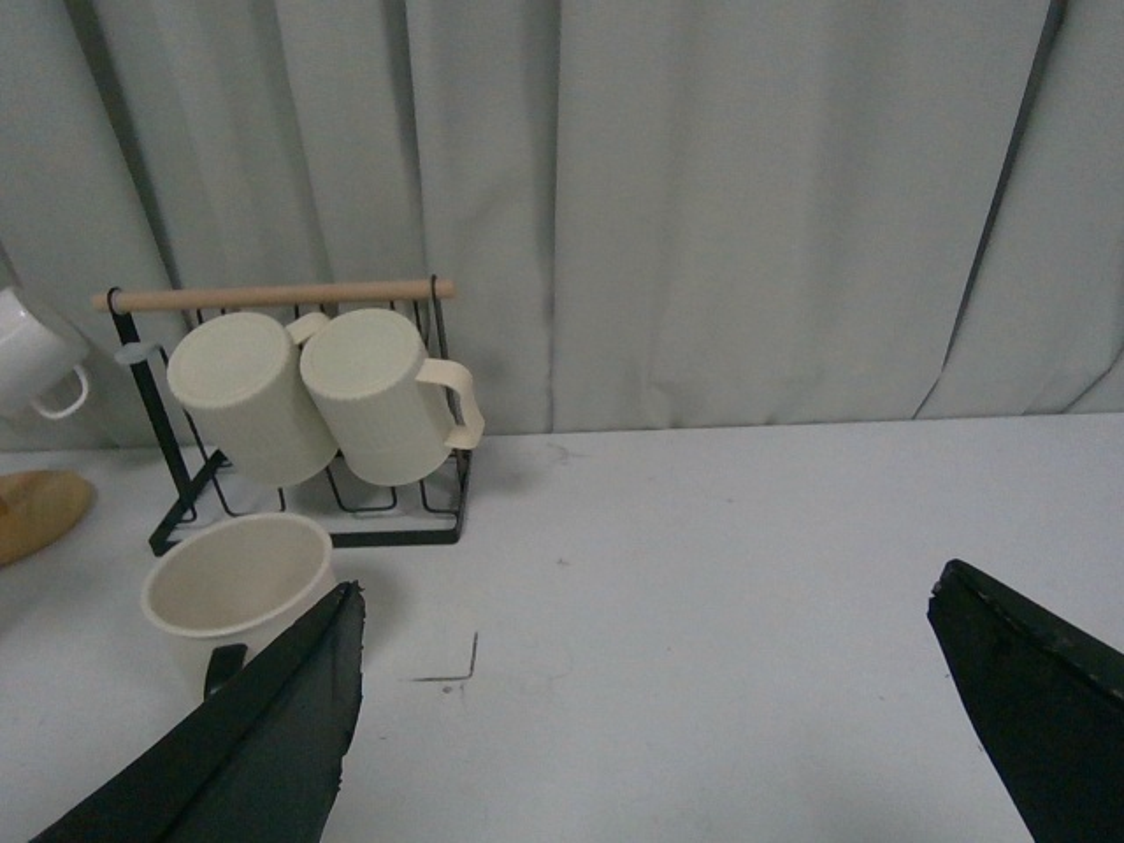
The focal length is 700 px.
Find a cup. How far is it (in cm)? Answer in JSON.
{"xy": [373, 378], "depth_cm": 41.0}
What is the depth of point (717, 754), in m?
0.361
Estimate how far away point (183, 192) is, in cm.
50.4
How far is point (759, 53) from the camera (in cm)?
44.9
